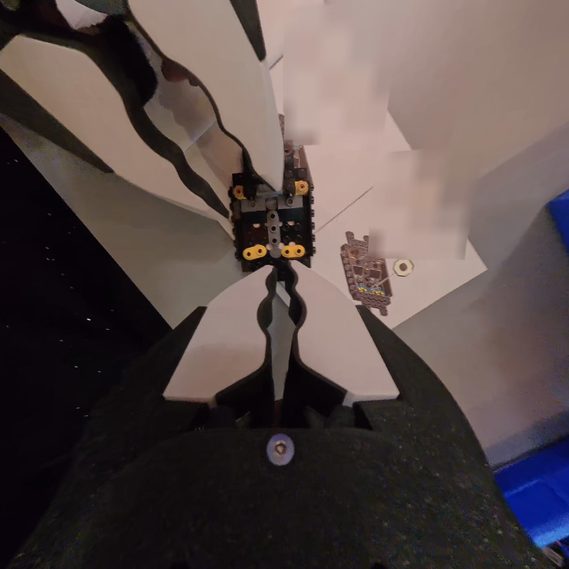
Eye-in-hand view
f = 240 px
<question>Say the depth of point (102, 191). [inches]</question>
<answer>Approx. 6.7 in</answer>
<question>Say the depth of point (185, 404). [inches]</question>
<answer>Approx. 2.4 in</answer>
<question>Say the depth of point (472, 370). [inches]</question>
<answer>Approx. 7.5 in</answer>
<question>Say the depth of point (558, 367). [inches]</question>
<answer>Approx. 7.4 in</answer>
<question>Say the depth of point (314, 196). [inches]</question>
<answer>Approx. 6.4 in</answer>
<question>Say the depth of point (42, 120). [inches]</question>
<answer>Approx. 3.4 in</answer>
